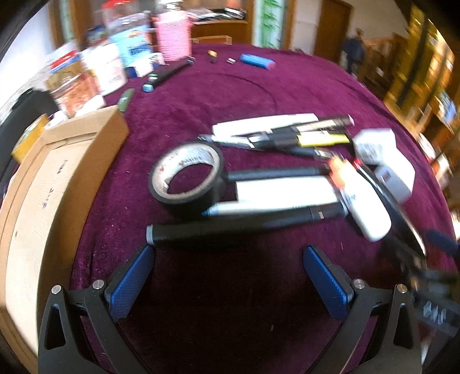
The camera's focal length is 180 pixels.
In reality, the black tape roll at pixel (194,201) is 52 millimeters wide.
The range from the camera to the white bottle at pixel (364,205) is 102 millimeters.
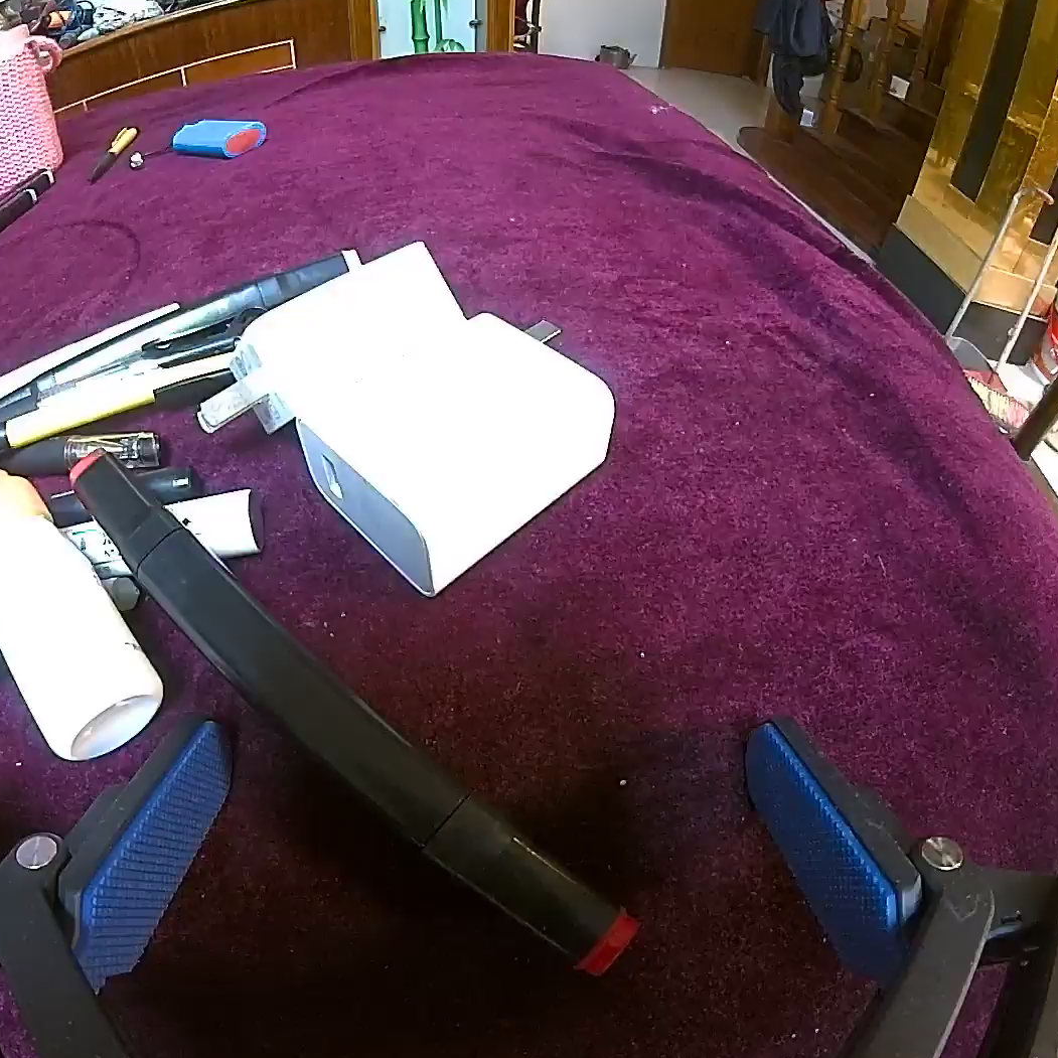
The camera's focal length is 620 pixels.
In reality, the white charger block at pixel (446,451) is 61 millimeters wide.
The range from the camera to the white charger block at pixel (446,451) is 119 millimeters.
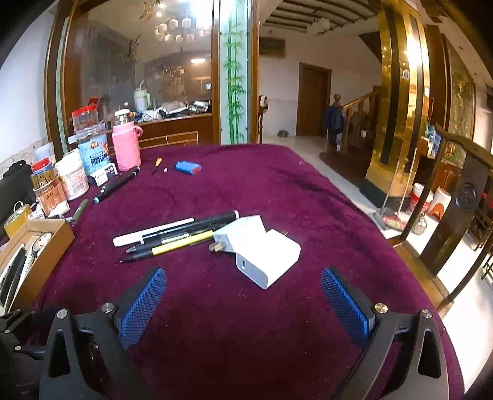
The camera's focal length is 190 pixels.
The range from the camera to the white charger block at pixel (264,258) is 184 millimeters.
